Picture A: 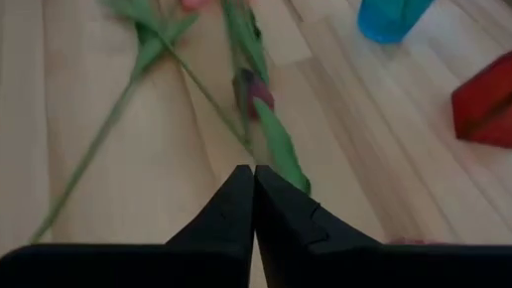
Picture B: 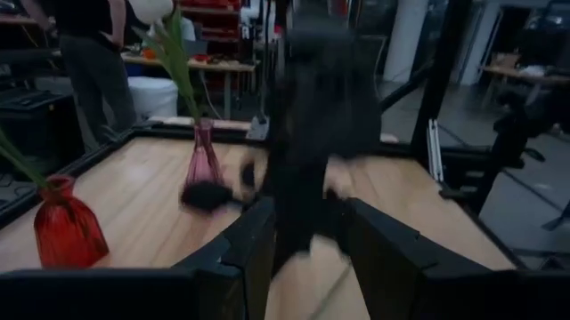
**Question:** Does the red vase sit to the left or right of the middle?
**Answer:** Left.

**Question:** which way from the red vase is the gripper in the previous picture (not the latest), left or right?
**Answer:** Left.

